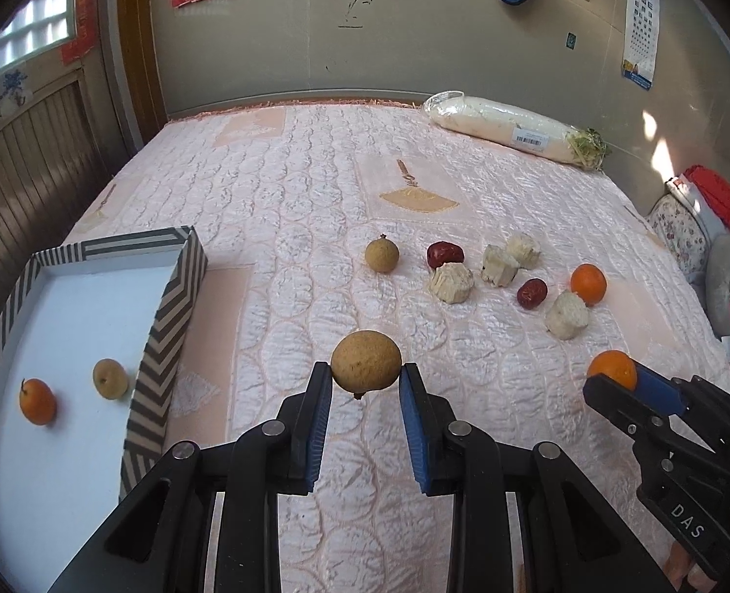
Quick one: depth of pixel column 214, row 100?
54.1 cm.
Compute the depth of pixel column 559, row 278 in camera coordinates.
22.1 cm.
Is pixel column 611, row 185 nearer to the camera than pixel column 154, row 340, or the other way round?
Pixel column 154, row 340.
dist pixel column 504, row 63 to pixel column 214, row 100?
70.3 cm.
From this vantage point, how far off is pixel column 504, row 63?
50.8 cm.
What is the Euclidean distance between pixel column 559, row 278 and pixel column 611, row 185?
35.2 cm.
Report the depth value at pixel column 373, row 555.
10.2 cm.
